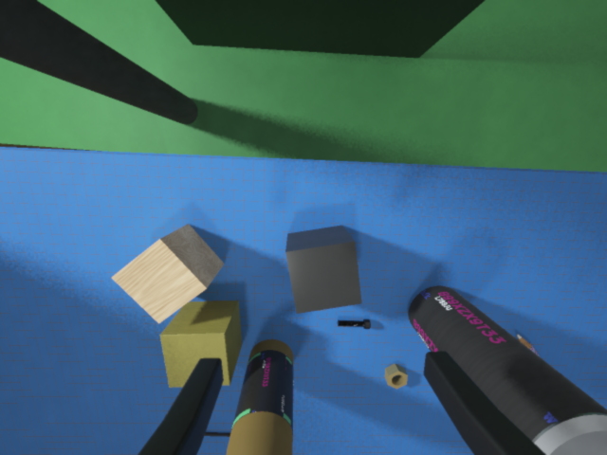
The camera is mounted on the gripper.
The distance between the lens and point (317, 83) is 84.9cm.
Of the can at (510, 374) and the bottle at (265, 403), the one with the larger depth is the bottle.
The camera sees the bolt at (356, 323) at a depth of 24.0cm.
